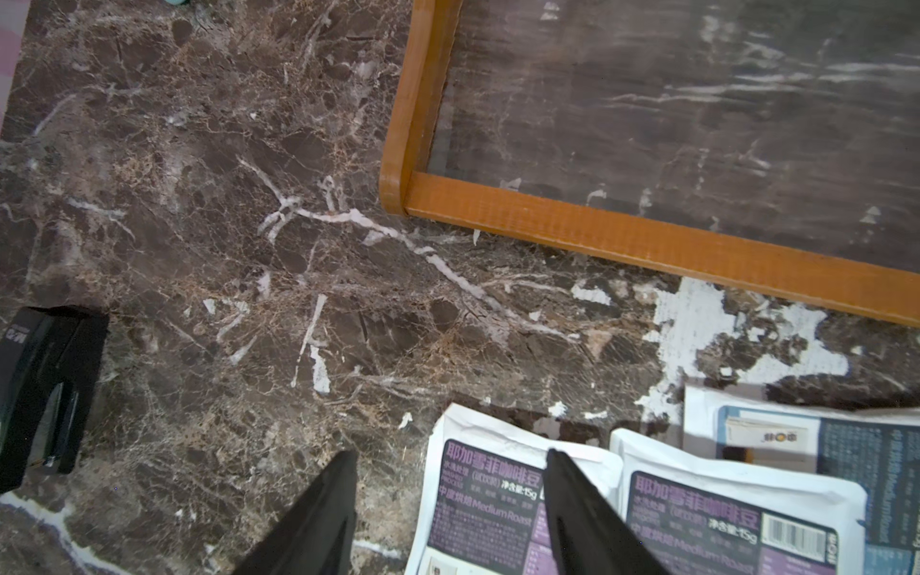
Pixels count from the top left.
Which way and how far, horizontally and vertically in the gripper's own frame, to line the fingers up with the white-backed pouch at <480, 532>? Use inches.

0.7in to the right, 3.8in down

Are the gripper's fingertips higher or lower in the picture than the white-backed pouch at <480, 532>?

Higher

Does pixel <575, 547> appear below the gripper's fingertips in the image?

Yes

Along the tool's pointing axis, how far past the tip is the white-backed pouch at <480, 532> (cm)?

Roughly 3.4cm

